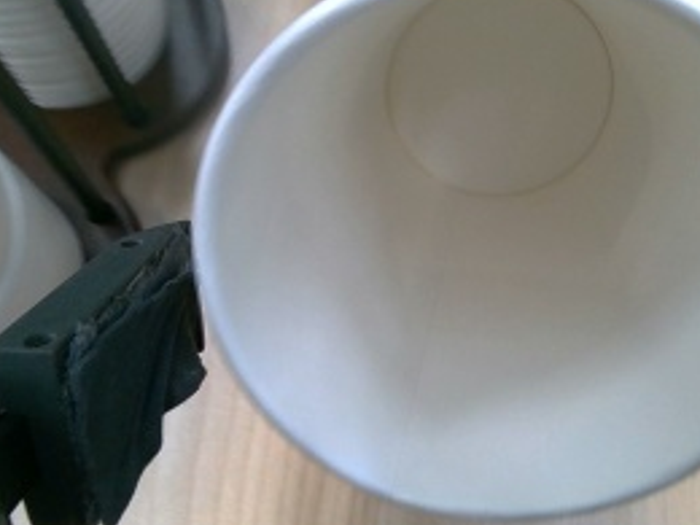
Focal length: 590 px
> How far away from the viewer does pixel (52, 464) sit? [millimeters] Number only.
70
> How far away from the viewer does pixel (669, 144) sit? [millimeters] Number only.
89
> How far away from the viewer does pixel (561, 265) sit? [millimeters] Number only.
111
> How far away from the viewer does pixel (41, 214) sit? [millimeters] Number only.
170
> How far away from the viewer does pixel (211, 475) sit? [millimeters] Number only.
198
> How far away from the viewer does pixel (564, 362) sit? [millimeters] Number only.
92
